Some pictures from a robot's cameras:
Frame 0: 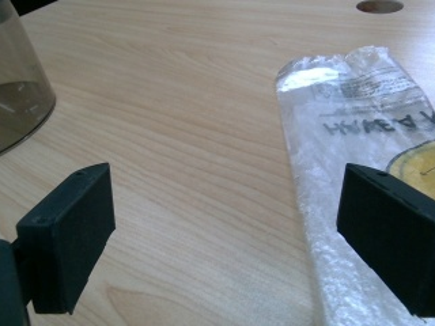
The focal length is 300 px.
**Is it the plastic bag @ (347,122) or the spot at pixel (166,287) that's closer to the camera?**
spot at pixel (166,287)

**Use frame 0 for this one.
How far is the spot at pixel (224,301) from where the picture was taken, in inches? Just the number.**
5.5

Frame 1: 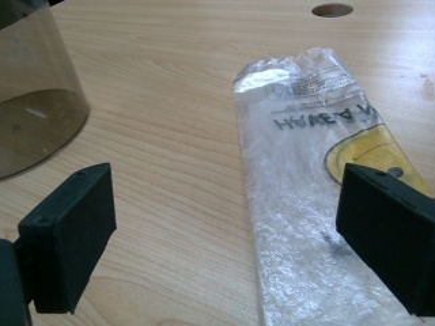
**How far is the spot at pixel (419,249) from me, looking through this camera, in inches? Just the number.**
2.7

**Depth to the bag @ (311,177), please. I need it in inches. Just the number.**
7.5

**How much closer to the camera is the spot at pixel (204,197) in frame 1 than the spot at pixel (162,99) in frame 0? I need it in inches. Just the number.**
2.9

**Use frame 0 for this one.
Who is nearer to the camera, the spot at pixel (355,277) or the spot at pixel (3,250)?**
spot at pixel (3,250)

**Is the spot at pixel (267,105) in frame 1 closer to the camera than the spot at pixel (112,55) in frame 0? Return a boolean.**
true

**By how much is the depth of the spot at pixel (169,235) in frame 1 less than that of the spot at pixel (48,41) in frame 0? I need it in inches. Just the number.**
9.1

